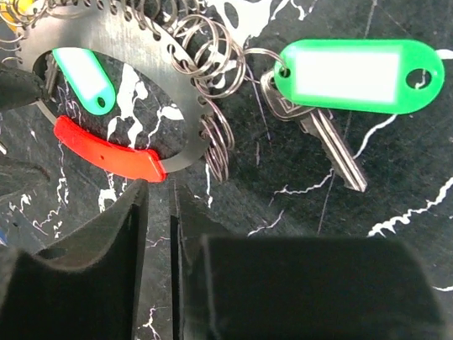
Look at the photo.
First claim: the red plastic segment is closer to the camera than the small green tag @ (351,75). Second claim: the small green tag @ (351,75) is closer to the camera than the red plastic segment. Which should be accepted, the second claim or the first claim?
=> The second claim
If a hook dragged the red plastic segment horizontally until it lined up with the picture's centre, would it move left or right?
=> Right
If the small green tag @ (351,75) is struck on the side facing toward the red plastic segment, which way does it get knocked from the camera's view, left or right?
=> Right
